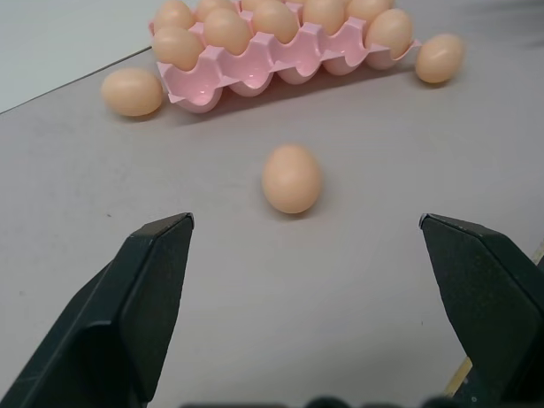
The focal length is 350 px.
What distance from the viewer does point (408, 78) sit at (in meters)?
0.328

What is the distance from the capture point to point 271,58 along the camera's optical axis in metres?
0.303

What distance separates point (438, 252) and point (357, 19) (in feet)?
0.977

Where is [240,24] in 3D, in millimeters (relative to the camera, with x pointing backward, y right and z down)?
(-305, -28, -157)

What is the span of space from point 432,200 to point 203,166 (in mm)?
165

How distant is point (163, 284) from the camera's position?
0.075 m

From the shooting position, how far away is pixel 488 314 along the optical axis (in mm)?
72

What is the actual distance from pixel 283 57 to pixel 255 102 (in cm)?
4.8

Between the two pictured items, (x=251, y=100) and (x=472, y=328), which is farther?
(x=251, y=100)

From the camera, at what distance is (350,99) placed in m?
0.311

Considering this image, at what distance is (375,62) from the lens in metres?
0.317

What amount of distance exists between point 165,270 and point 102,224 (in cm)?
17.9

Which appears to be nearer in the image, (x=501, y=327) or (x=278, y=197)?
(x=501, y=327)

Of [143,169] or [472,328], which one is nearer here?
[472,328]

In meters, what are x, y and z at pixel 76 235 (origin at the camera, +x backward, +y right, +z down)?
(-0.227, -0.128, 0.021)

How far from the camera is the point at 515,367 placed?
0.064 meters

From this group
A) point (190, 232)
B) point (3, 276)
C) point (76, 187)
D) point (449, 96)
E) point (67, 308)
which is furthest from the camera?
point (449, 96)

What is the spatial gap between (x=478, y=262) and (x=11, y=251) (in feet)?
0.843

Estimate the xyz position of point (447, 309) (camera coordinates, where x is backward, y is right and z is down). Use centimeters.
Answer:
(-8.9, 4.5, 2.7)

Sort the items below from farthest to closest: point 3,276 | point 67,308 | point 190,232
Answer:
point 3,276 > point 190,232 > point 67,308

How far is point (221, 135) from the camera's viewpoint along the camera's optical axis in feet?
0.932

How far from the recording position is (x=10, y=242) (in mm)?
225

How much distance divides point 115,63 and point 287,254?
27.7 cm
